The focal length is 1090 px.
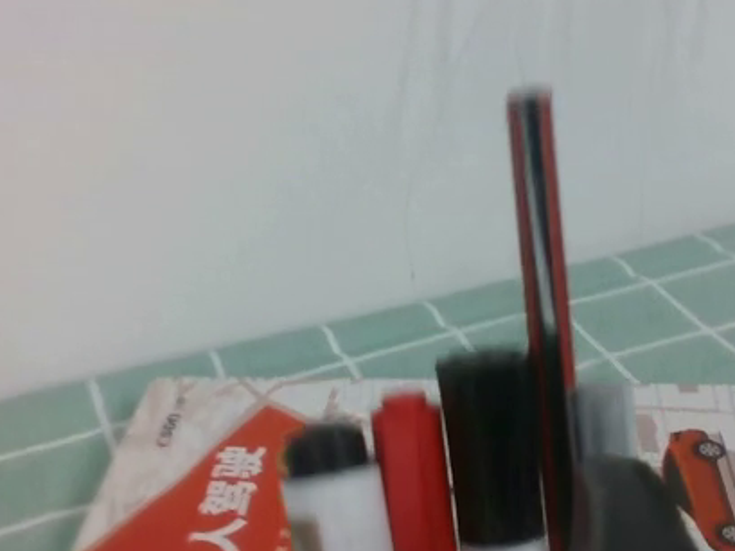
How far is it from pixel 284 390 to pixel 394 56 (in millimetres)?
141

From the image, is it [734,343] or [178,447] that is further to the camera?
[734,343]

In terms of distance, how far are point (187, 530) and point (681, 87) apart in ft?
0.995

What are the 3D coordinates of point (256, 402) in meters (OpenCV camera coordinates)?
(-0.043, 0.049, 0.415)

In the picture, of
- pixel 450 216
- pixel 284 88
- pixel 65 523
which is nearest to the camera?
pixel 65 523

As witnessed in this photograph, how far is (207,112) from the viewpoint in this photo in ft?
1.385

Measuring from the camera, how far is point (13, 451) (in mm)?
413

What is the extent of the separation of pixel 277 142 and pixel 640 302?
179mm

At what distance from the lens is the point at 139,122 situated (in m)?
0.414

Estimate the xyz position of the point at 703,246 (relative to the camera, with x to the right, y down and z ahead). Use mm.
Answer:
(165, -14, 536)

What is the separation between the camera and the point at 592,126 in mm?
493

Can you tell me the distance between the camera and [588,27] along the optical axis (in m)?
0.467

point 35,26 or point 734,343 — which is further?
point 734,343

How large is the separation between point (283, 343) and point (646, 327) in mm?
158

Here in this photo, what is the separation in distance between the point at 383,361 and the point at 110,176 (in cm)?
13.7

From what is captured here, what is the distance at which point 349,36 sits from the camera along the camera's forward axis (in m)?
0.428

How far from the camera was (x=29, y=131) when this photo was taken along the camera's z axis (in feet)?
1.311

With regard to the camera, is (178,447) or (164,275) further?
(164,275)

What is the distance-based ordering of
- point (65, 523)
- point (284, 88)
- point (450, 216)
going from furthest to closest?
1. point (450, 216)
2. point (284, 88)
3. point (65, 523)

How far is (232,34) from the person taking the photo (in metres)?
0.411

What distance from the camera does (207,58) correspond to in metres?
0.412

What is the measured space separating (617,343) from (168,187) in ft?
0.647

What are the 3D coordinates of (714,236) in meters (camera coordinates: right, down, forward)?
(0.174, -0.020, 0.546)
